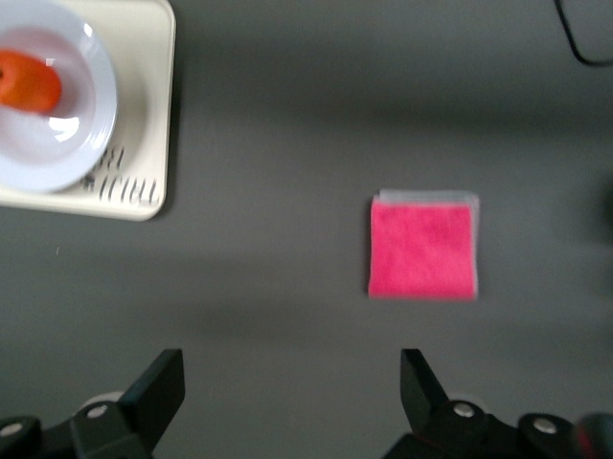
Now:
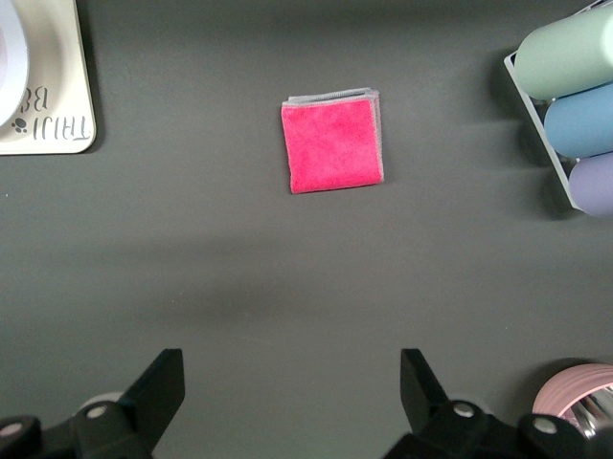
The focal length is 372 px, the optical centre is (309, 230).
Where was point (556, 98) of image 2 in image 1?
out of view
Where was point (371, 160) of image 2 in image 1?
[463, 272]
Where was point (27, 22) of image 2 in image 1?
[120, 84]
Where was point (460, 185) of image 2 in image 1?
[559, 311]
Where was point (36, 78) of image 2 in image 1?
[117, 138]
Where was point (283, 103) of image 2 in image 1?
[375, 198]
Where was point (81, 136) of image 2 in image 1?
[148, 202]
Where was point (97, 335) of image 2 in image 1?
hidden
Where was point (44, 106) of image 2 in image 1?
[117, 166]
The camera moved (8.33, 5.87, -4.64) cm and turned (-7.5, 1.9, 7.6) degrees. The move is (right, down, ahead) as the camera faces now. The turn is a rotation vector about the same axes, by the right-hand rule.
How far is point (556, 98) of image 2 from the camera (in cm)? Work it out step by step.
Same point in image 1: out of view, so can't triangulate
Depth ≈ 40.5 cm
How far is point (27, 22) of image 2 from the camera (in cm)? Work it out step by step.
Same point in image 1: (120, 84)
Lens distortion: small
Without the rotation = (120, 84) rotated by (7.5, -1.9, -7.6) degrees = (70, 51)
Parallax in x = 70 − 27 = 43 px
Pixels from centre = 70 − 309 = -239 px
Depth = (focal length × move right − pixels from centre × move ahead) / parallax = (372 × 8.33 − (-239) × (-4.64)) / 43 = (3098.76 − 1108.96) / 43 = 1989.8 / 43 = 46.3 cm
